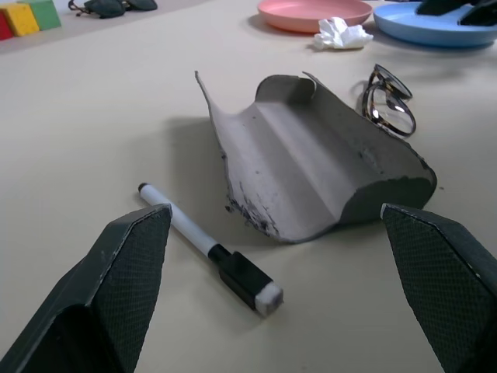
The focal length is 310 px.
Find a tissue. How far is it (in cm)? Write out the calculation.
Location: (335, 35)
Opposite edges: (317, 33), (365, 32)
Span in the image = √((365 − 317)² + (33 − 32)²) = 48 px
Real span ≈ 6.1 cm
Distance from the camera = focal length × real span ÷ span in the image = 310 × 6.1 ÷ 48 = 39.4 cm
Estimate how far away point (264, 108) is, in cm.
26.4
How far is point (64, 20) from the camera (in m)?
0.575
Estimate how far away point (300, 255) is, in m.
0.152
